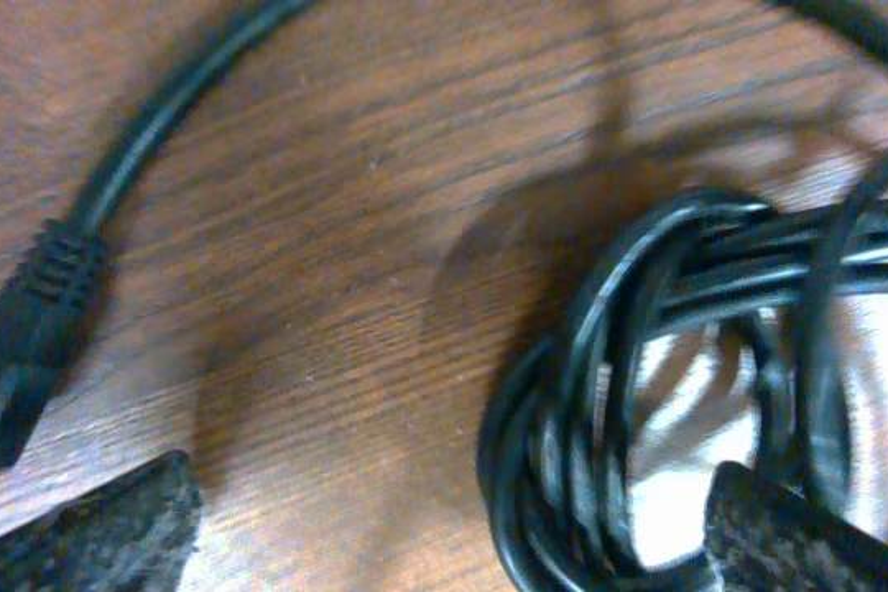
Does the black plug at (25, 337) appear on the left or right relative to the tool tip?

I'd say left.

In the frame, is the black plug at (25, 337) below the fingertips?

No.

